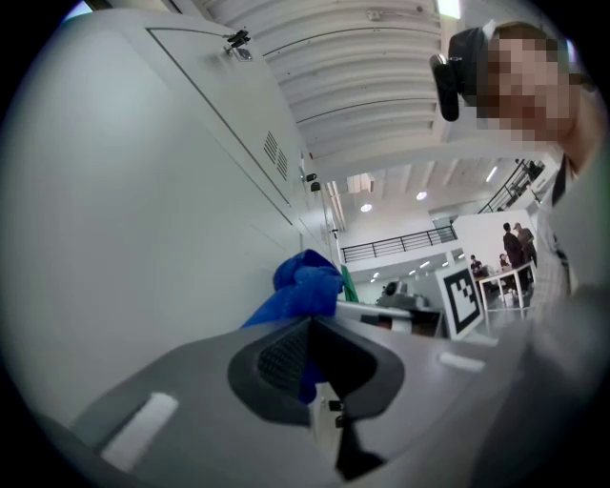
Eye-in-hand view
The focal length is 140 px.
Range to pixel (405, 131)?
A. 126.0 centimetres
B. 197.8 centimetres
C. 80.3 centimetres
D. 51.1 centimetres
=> A. 126.0 centimetres
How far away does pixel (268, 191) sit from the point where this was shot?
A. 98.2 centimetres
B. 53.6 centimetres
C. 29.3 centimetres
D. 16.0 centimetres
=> D. 16.0 centimetres
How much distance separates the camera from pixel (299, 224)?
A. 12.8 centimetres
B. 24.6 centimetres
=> B. 24.6 centimetres
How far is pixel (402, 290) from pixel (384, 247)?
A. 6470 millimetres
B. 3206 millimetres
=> A. 6470 millimetres
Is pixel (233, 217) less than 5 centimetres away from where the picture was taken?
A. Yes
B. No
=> B. No
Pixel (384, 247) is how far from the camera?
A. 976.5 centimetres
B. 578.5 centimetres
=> B. 578.5 centimetres
